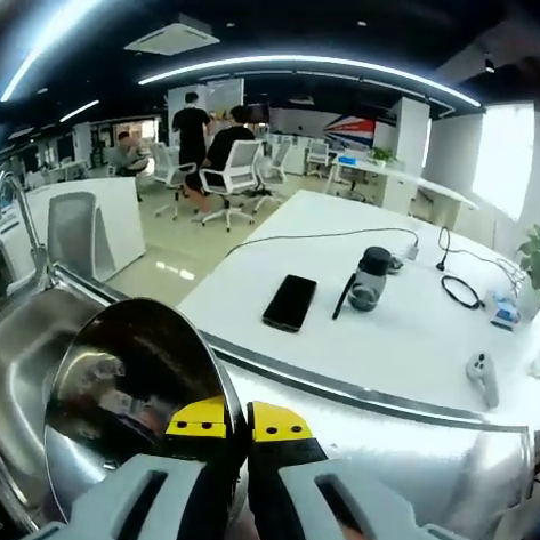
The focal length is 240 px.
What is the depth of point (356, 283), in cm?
46.2
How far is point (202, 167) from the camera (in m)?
2.335
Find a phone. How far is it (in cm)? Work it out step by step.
Location: (287, 308)
Opposite edges: (274, 296), (307, 310)
Apparent size = sqrt((307 - 274)^2 + (310 - 296)^2) = 36 px
True size: about 7.6 cm
Depth = focal length * true size / apparent size = 240 * 7.6 / 36 = 50.7 cm
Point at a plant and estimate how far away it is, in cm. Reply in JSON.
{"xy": [381, 154], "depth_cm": 308.6}
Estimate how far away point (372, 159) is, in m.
3.165
